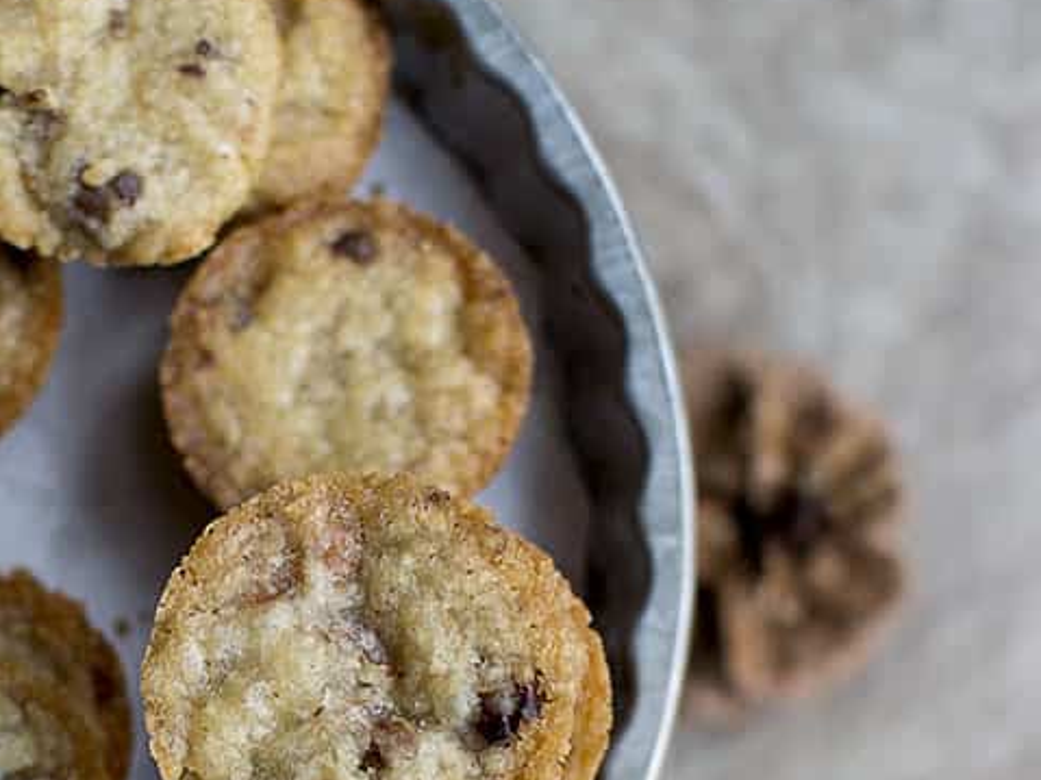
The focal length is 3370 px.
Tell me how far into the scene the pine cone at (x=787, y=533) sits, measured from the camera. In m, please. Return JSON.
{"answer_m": 0.451}
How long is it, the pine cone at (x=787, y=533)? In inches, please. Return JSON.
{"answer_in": 1.8}
